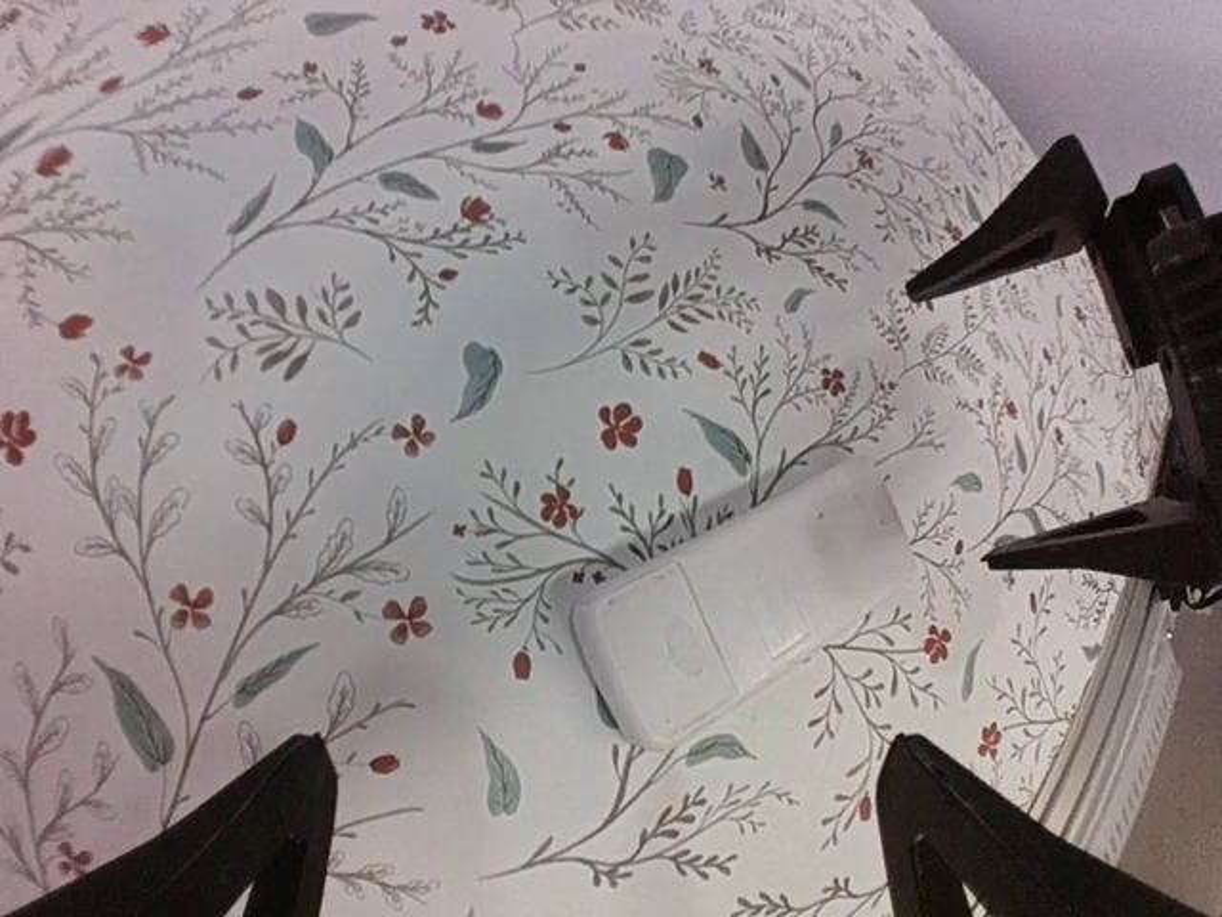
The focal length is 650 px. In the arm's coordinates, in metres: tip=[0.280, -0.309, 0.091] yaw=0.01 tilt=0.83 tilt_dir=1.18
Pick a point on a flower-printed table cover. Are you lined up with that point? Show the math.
Flower-printed table cover: at (413, 314)
Where the gripper would land if it went straight down: (481, 725)
Offset right in the image ≈ -0.029 m
Offset up in the image ≈ 0.124 m
Image right, in the arm's axes = (cos(yaw), sin(yaw)) = (cos(0.01), sin(0.01)) = (1.000, 0.010)
Image up, in the arm's axes = (-sin(yaw), cos(yaw)) = (-0.010, 1.000)
Move = offset right * image right + offset up * image up = -0.029 * (1.000, 0.010) + 0.124 * (-0.010, 1.000) = (-0.030, 0.124) m
Goal = tip + move = (0.280, -0.309) + (-0.030, 0.124) = (0.250, -0.185) m
Length of the move = sqrt((-0.030)^2 + 0.124^2) = 0.128 m
Lined up (within 0.02 m)? 0.128 >= 0.02, so no
